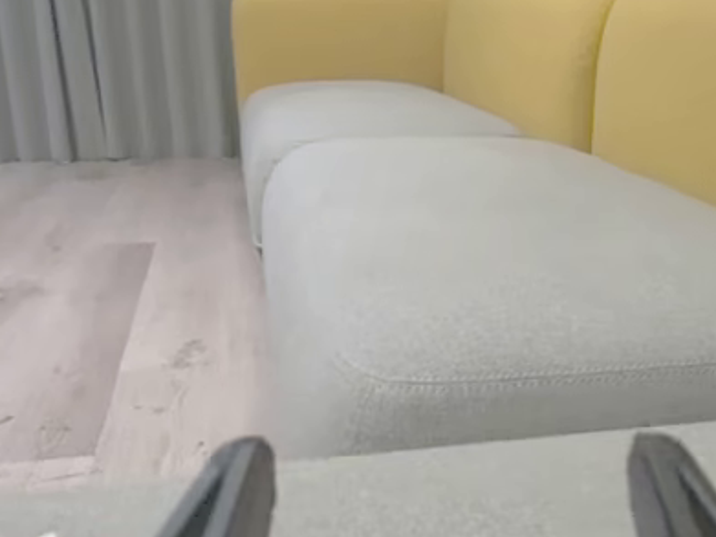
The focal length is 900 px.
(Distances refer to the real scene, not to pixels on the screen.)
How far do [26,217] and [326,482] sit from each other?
2429mm

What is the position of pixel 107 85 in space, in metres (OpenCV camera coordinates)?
(-0.921, -0.668, 3.549)

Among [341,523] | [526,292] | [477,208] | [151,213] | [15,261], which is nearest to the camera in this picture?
[341,523]

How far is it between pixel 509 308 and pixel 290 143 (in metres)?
1.094

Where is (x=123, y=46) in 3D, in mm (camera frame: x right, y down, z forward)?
(-851, -803, 3526)

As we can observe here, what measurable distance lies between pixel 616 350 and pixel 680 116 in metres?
0.793

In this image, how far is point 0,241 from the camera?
2391 millimetres

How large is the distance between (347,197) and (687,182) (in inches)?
20.95

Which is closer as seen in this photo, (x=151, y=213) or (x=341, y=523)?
(x=341, y=523)

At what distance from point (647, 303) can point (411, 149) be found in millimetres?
781

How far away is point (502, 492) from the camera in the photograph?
1.254ft

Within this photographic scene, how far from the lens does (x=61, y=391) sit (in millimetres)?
1448

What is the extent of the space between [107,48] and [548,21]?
6.959 ft

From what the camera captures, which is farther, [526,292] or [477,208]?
[477,208]

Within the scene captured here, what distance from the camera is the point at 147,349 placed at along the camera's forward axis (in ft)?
5.304

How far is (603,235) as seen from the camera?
873 millimetres

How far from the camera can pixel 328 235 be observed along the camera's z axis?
977mm

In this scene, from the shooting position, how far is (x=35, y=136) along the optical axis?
11.651 ft

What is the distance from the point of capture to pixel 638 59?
1489 millimetres

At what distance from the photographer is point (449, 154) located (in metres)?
1.350

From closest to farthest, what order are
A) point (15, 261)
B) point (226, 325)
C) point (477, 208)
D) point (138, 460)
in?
point (477, 208) < point (138, 460) < point (226, 325) < point (15, 261)

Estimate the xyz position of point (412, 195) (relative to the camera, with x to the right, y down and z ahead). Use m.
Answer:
(0.068, -0.086, 1.092)
